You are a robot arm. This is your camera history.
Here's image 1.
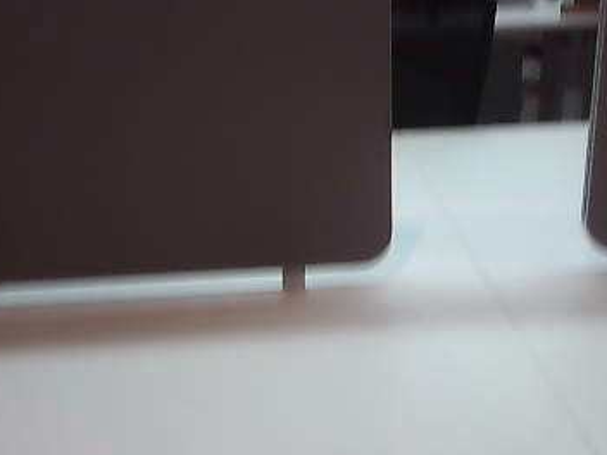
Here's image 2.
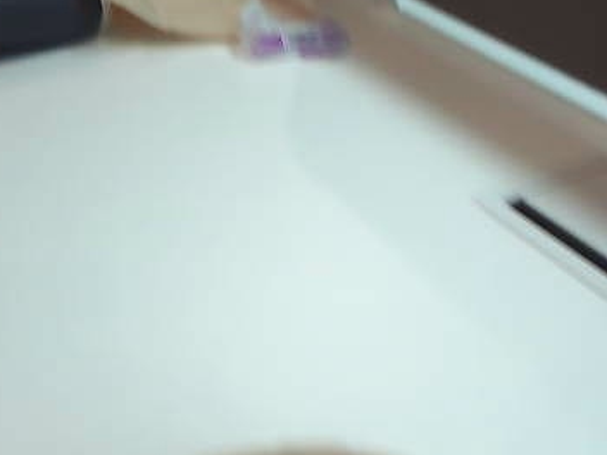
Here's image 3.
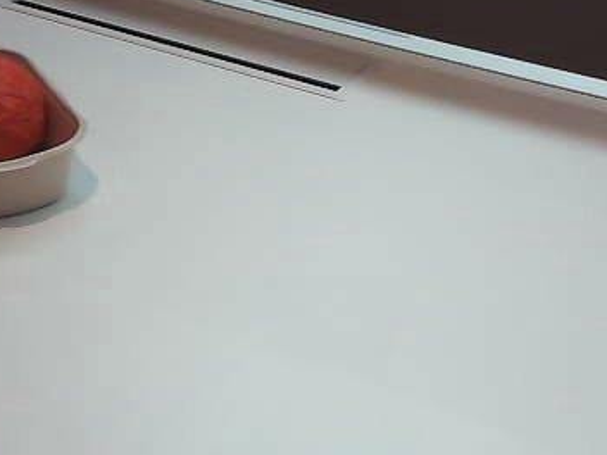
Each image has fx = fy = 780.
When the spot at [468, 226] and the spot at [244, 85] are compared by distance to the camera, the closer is the spot at [468, 226].
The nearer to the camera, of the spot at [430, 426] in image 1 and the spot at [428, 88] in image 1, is the spot at [430, 426] in image 1.
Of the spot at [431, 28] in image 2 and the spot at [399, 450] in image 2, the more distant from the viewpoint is the spot at [431, 28] in image 2.
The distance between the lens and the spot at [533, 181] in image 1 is 118cm.
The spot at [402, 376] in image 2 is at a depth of 34cm.
